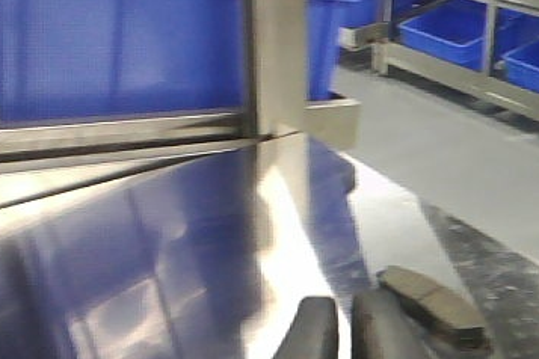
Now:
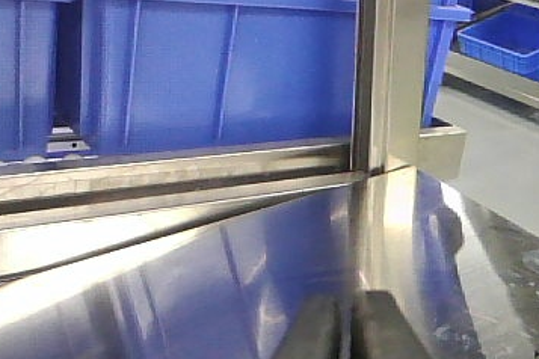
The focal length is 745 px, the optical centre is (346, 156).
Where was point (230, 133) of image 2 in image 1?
[129, 103]
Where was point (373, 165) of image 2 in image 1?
[263, 131]
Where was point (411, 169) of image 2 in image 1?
[300, 135]
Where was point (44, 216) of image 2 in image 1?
out of view
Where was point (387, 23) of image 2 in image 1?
out of view
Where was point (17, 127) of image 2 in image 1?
out of view
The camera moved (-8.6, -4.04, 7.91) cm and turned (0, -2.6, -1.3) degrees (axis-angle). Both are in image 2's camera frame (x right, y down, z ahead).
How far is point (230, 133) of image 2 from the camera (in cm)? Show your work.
Match in image 1: (129, 103)
Lens distortion: small
With the camera's turn undone = (129, 103) rotated by (0, 2.6, 1.3) degrees = (166, 99)
Disparity in x = 166 - 230 = -64 px
Pixels from centre = 166 - 346 = -180 px
Depth = (focal length * move right - pixels from centre * move ahead) / disparity = (745 * (-8.6) - (-180) * 7.91) / (-64) = (-6407 - (-1423.8)) / (-64) = -4983.2 / (-64) = 77.9 cm
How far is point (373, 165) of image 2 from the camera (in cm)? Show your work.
Match in image 1: (263, 131)
Lens distortion: small
With the camera's turn undone = (263, 131) rotated by (0, 2.6, 1.3) degrees = (298, 130)
Disparity in x = 298 - 373 = -75 px
Pixels from centre = 298 - 346 = -48 px
Depth = (focal length * move right - pixels from centre * move ahead) / disparity = (745 * (-8.6) - (-48) * 7.91) / (-75) = (-6407 - (-379.68)) / (-75) = -6027.32 / (-75) = 80.4 cm
